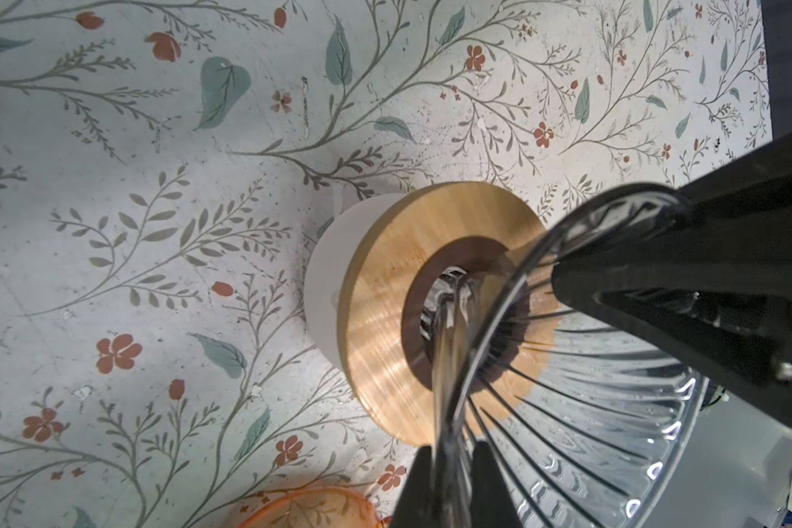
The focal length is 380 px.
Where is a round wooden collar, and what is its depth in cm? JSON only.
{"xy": [453, 225], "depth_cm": 13.9}
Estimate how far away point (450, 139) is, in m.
0.246
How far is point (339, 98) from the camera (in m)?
0.207
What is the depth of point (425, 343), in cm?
13.9
